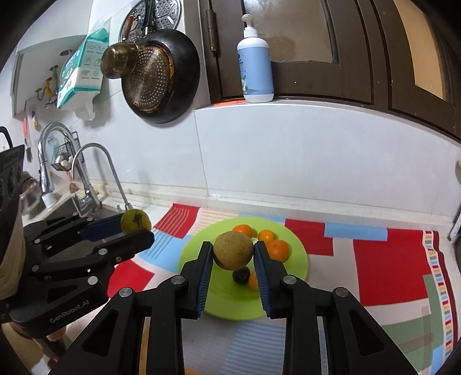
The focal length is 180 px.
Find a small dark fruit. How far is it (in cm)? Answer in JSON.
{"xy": [241, 275], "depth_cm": 24.3}
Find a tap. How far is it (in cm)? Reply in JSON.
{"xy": [86, 181], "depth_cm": 49.1}
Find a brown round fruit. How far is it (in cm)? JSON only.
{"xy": [233, 249], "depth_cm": 10.8}
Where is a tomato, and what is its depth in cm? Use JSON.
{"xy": [135, 221], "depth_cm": 13.6}
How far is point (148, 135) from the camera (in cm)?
39.5
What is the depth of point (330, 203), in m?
0.324
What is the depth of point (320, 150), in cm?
28.2
